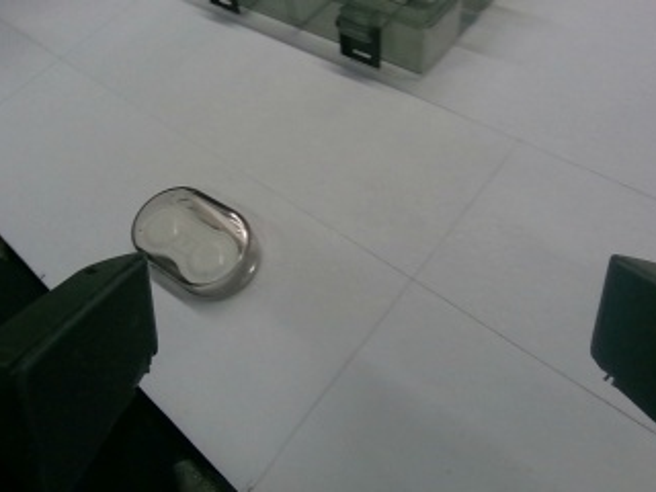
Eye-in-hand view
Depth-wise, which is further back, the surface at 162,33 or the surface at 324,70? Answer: The surface at 162,33.
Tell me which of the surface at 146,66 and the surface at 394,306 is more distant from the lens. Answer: The surface at 146,66.
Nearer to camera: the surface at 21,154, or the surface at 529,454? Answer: The surface at 529,454.
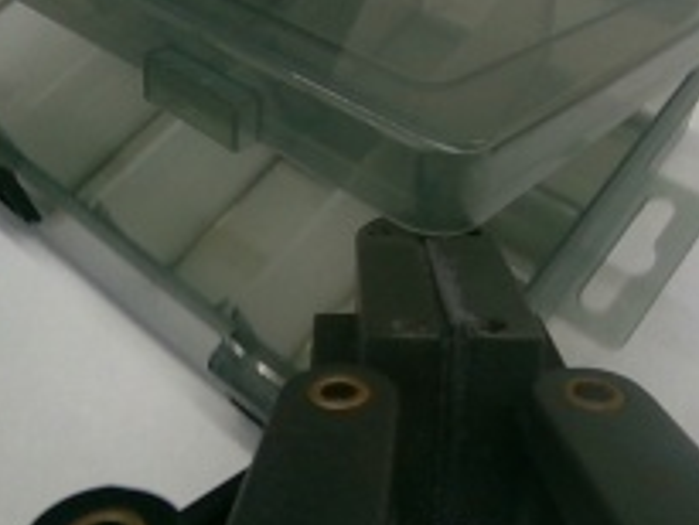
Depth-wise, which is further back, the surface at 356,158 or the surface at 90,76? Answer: The surface at 90,76.
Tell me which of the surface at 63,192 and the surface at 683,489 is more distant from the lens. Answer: The surface at 63,192.
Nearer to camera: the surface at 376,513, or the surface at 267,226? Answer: The surface at 376,513.
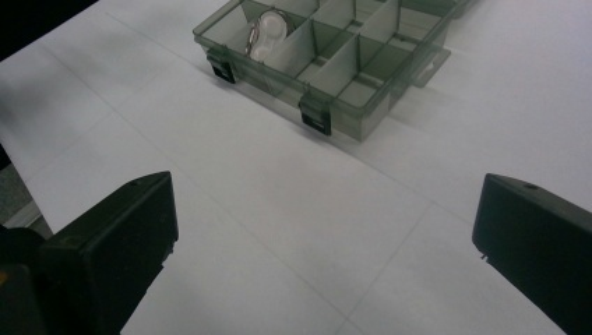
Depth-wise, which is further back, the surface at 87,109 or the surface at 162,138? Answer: The surface at 87,109.
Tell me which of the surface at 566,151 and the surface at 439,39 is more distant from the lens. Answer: The surface at 439,39.
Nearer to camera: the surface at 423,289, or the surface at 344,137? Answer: The surface at 423,289.
